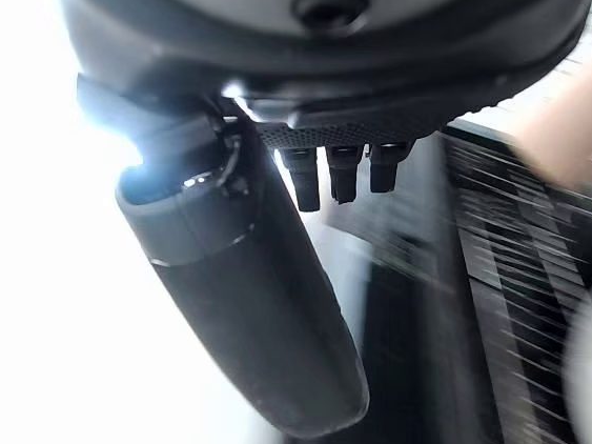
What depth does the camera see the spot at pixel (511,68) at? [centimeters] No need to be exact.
roughly 5 centimeters

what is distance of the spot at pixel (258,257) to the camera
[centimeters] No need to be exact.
roughly 6 centimeters

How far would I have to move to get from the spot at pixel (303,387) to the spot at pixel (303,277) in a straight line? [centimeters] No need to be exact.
roughly 3 centimeters

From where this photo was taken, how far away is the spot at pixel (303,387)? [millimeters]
roughly 83 millimeters

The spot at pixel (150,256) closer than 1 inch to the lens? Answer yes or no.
no

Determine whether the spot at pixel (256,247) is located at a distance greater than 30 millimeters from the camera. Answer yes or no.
yes

